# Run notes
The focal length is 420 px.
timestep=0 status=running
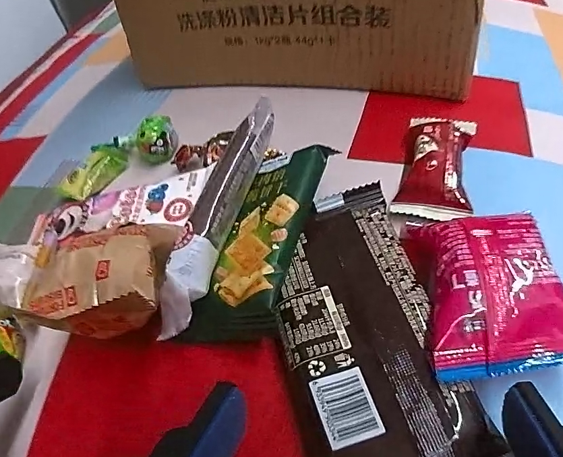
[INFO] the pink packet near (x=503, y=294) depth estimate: 0.11 m
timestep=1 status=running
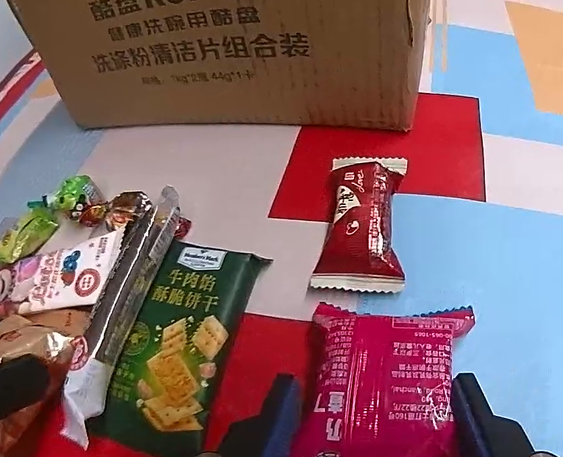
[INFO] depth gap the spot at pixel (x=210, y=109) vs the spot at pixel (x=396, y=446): 0.13 m
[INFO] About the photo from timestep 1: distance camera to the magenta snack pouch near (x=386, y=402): 0.10 m
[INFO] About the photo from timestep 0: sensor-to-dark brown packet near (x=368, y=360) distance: 0.12 m
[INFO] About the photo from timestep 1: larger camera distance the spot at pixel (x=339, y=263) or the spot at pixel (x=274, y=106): The spot at pixel (x=274, y=106)
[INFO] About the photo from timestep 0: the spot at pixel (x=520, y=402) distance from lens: 0.08 m
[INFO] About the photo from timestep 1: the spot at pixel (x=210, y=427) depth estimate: 0.13 m
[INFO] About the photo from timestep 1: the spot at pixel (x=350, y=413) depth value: 0.10 m
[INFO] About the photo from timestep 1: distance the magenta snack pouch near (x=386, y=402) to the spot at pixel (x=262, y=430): 0.04 m
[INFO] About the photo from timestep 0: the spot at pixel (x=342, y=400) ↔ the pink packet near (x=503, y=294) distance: 0.06 m
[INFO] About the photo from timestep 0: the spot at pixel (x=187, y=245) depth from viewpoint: 0.14 m
